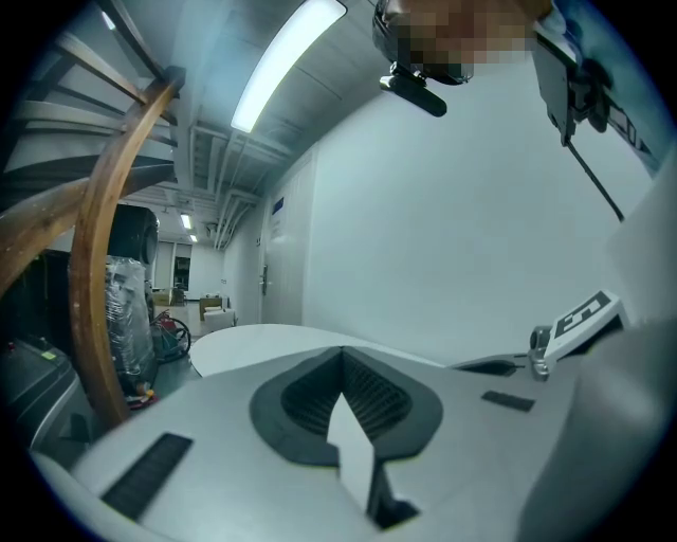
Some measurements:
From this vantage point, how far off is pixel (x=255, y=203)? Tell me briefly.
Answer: It's roughly 2164 mm from the lens.
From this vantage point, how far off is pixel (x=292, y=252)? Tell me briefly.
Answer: It's roughly 1192 mm from the lens.
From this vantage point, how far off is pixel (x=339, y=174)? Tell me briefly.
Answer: It's roughly 857 mm from the lens.
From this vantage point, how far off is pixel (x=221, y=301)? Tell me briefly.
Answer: It's roughly 3503 mm from the lens.
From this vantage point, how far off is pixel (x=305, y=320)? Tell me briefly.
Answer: It's roughly 1010 mm from the lens.
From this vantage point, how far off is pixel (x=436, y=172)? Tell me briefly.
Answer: It's roughly 478 mm from the lens.
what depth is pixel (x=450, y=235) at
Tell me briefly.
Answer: The camera is 454 mm from pixel (x=450, y=235).
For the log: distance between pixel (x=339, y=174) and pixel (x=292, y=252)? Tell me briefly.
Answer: I'd say 652 mm.
